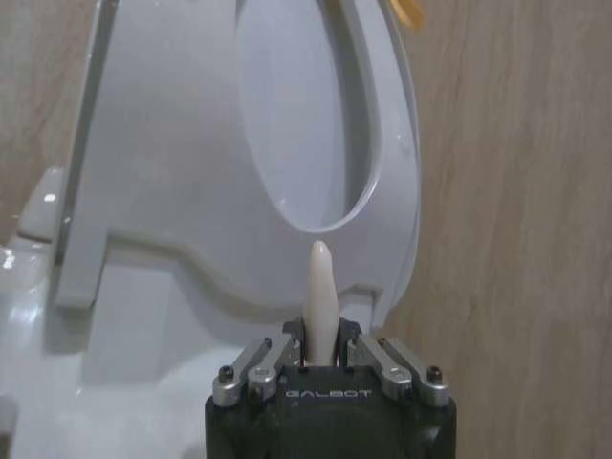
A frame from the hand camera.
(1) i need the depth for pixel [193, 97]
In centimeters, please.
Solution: 23.6 centimeters
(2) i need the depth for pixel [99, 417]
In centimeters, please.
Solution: 19.9 centimeters
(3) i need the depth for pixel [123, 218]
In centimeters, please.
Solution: 22.0 centimeters
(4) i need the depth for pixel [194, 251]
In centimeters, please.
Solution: 25.2 centimeters
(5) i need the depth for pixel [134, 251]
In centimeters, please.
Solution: 23.1 centimeters
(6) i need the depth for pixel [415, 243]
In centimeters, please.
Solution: 42.4 centimeters
